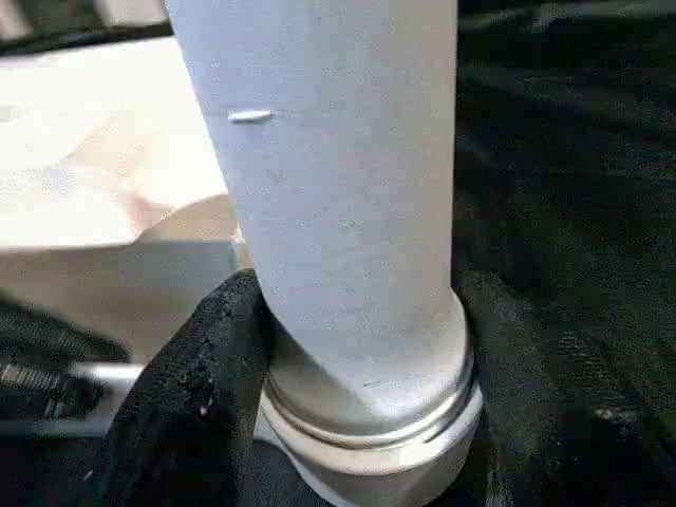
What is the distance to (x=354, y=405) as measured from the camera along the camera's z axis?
0.08m

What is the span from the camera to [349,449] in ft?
0.26

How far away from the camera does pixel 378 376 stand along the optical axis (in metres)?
0.07

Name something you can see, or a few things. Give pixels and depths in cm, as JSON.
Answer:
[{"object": "socket collar", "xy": [371, 423], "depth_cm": 7.7}]

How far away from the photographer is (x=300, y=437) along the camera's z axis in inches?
3.21

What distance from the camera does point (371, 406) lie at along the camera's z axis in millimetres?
77

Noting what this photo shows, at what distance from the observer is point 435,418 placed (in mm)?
78

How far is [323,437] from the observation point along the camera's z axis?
0.261 feet

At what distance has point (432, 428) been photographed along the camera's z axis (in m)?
0.08
